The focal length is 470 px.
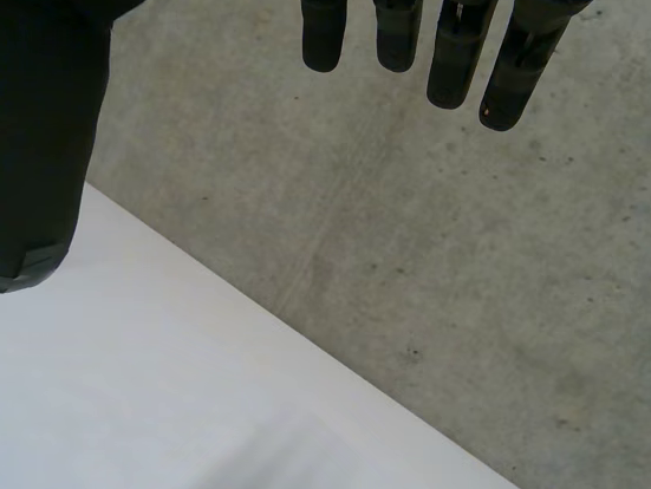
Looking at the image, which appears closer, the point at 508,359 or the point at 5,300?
the point at 5,300

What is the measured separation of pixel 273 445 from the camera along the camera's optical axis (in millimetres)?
454

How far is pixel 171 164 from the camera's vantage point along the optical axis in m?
0.81

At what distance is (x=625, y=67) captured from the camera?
22.55 inches

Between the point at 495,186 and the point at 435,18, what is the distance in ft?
0.81

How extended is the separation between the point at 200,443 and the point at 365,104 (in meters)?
0.50

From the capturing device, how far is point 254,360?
23.00 inches

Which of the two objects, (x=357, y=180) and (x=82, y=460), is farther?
(x=357, y=180)

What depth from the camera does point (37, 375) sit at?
380mm

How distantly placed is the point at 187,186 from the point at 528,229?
544 millimetres

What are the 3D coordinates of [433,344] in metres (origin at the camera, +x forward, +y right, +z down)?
(0.669, 0.152, 0.141)

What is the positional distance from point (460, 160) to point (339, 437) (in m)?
0.39

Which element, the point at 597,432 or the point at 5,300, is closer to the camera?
the point at 5,300

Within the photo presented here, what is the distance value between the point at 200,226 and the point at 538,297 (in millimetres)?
533

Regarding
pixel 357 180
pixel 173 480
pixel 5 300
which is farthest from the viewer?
pixel 357 180

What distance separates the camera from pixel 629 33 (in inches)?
22.41

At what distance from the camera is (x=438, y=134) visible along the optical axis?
0.65 m

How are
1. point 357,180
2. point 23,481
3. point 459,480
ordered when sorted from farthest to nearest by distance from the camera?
point 357,180
point 459,480
point 23,481

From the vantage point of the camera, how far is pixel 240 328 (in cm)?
64.2

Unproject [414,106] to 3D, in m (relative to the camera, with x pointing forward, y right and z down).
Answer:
(0.662, 0.125, -0.196)

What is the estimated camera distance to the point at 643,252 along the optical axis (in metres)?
0.58

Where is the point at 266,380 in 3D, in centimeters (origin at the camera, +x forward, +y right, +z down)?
(55.3, -7.0, 16.2)

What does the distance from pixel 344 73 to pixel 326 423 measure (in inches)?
19.19
